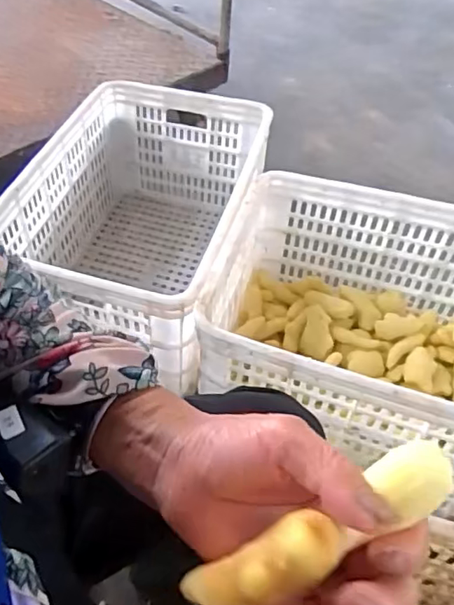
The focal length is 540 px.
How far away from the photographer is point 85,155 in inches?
40.82

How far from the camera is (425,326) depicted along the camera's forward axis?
3.158 ft

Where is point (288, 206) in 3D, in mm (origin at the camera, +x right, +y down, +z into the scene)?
(101, -165, 927)

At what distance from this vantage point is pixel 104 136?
43.29 inches

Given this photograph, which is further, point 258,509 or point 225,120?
point 225,120

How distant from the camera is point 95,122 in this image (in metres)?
1.03

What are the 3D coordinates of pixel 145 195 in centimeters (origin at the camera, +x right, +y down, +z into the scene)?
(-19.1, -25.2, 123.5)

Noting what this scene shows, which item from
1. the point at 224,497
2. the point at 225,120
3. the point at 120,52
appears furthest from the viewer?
the point at 120,52

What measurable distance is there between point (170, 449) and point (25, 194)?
698 millimetres

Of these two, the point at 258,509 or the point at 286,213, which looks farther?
the point at 286,213

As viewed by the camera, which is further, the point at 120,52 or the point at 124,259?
the point at 120,52

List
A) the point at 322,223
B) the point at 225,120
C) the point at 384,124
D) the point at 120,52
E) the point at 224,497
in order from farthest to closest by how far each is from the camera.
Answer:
1. the point at 384,124
2. the point at 120,52
3. the point at 225,120
4. the point at 322,223
5. the point at 224,497

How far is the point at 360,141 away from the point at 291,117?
0.608 ft

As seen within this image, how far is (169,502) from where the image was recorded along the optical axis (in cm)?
27.7

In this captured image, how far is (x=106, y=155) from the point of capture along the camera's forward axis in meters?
1.13

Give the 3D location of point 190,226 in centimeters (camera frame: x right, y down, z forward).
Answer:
(-8.3, -16.9, 118.4)

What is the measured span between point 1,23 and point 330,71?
37.69 inches

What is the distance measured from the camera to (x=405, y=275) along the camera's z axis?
969 millimetres

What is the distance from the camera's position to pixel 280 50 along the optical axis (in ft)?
5.51

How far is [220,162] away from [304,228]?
28.5 centimetres

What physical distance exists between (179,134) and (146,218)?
0.20 meters

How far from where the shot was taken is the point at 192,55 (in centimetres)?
125.2

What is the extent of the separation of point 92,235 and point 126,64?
41.3 cm
